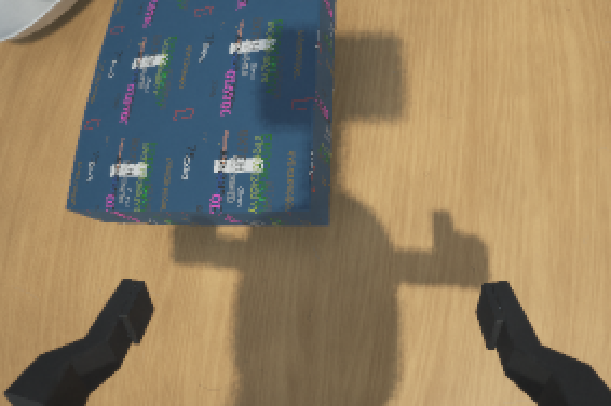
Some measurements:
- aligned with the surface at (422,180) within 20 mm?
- no
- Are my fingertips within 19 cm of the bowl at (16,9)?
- no
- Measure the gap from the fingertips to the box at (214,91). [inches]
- 4.6 in
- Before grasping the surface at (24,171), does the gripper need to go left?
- yes
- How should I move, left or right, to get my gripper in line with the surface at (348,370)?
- right
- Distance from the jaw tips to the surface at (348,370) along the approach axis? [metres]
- 0.031 m
